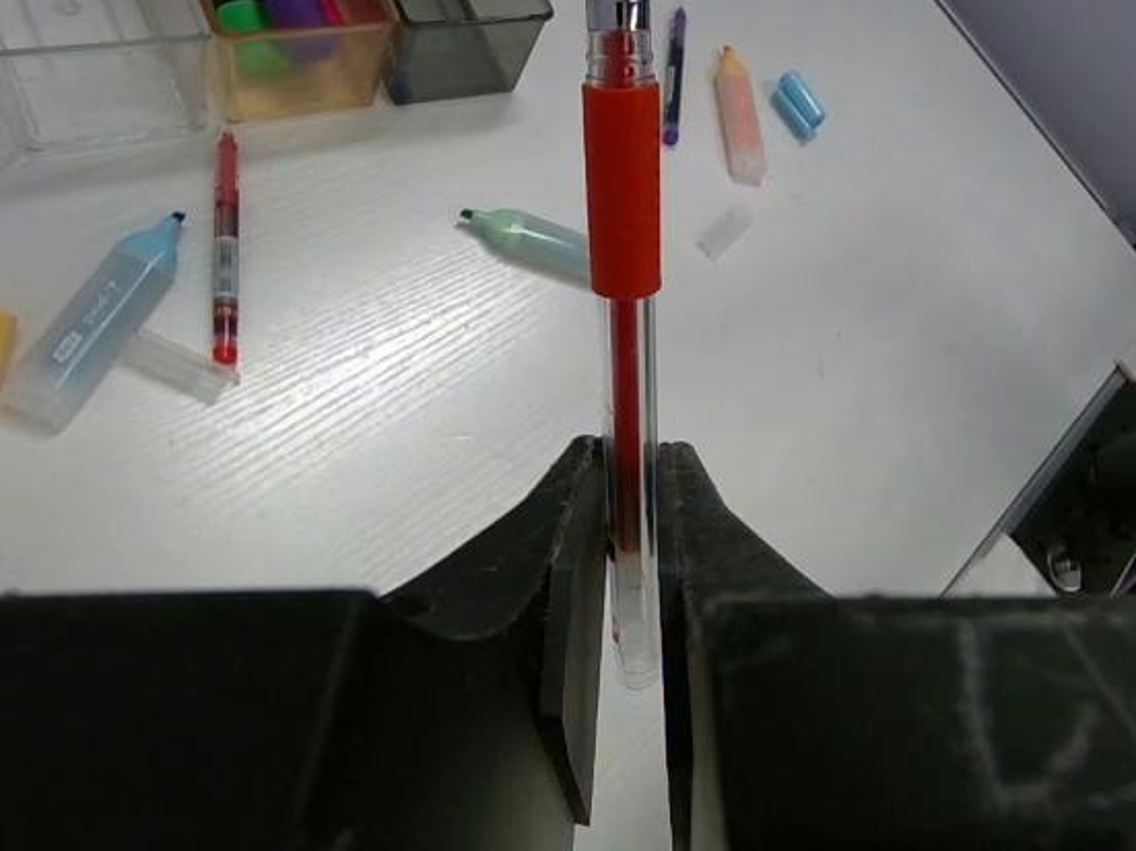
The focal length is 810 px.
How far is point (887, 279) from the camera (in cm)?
53.4
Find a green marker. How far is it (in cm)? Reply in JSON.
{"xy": [524, 237], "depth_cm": 41.6}
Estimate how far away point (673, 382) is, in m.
0.43
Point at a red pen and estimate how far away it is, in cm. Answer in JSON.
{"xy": [227, 176], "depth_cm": 36.4}
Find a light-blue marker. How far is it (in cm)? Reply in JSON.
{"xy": [52, 382], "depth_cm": 30.2}
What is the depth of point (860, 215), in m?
0.55
